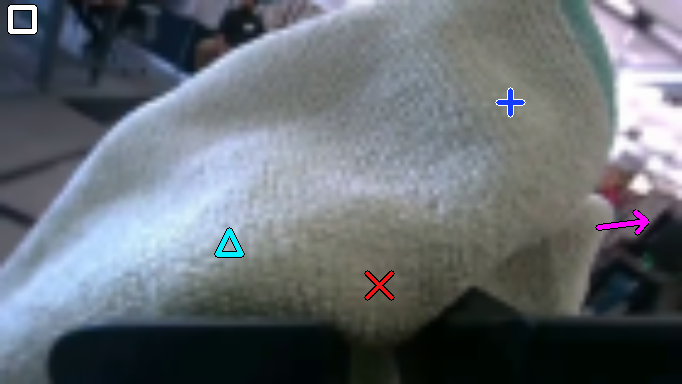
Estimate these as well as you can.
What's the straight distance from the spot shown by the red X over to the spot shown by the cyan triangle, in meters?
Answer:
~0.03 m
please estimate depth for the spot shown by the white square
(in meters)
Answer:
~2.50 m
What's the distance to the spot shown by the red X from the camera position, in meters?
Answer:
~0.06 m
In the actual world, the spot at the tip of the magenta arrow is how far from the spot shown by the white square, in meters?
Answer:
~5.81 m
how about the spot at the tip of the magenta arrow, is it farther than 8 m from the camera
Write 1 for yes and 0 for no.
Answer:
0
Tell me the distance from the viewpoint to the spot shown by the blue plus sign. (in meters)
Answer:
~0.08 m
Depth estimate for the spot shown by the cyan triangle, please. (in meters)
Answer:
~0.06 m
